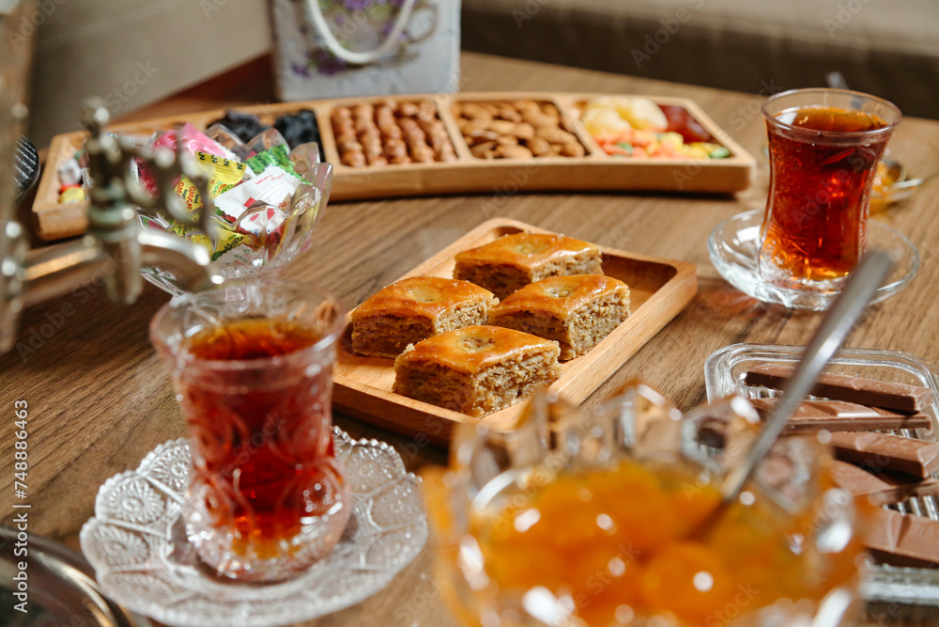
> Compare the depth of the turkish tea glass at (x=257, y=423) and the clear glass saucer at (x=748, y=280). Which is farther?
the clear glass saucer
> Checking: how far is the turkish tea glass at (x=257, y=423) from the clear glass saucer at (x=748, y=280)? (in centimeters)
around 26.8 cm
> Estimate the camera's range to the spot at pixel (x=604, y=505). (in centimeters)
around 40.9 cm
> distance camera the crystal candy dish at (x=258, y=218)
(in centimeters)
around 58.2 cm
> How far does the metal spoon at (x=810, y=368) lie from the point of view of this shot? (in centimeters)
around 41.3 cm
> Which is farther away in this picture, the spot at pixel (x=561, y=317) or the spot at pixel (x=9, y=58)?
the spot at pixel (x=561, y=317)
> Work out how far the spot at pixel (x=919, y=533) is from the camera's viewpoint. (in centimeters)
around 44.6 cm
